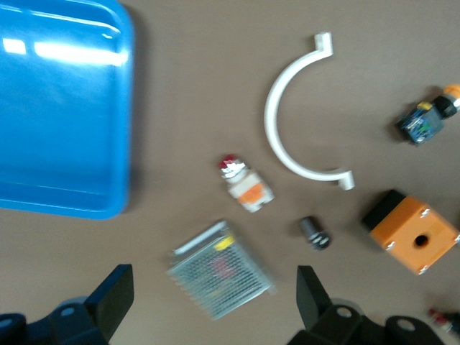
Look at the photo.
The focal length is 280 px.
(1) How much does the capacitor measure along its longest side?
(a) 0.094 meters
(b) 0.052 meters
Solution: (b) 0.052 meters
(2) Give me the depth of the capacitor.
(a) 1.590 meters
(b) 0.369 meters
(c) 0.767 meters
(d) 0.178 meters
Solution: (b) 0.369 meters
